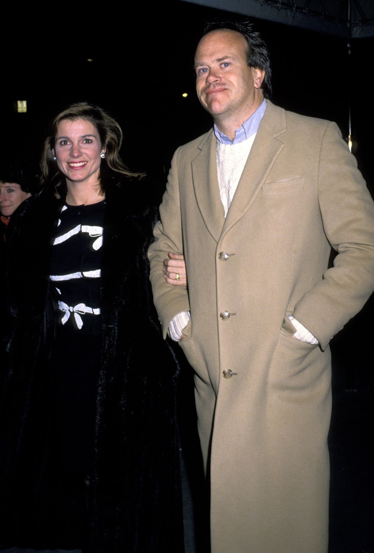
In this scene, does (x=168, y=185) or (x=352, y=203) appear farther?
(x=168, y=185)

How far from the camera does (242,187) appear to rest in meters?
1.58

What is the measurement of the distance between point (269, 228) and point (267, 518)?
36.7 inches

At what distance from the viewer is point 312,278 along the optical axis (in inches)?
63.1

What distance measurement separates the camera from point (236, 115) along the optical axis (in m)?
1.67

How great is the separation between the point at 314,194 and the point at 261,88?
1.69ft

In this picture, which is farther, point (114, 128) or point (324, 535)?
point (114, 128)

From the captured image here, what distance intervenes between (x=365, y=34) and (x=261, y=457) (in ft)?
10.2

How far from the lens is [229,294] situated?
1617mm

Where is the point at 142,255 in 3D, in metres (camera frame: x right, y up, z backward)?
(-0.19, 0.09, -2.09)

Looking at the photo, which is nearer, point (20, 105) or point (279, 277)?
point (279, 277)

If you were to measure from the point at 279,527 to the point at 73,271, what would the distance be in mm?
1233

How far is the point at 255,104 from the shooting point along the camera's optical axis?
171 centimetres

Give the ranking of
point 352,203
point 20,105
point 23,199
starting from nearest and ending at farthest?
point 352,203, point 23,199, point 20,105

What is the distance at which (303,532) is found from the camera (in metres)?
1.63

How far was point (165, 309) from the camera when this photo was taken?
72.7 inches

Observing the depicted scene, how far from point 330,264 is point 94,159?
3087 mm

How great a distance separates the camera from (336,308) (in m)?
1.50

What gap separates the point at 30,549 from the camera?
241 cm

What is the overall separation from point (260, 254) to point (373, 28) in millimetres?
2723

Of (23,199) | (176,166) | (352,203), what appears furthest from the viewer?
(23,199)

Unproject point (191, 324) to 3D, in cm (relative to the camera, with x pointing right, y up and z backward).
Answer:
(1, -17, -181)

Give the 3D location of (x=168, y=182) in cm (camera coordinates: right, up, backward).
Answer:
(-7, 37, -201)
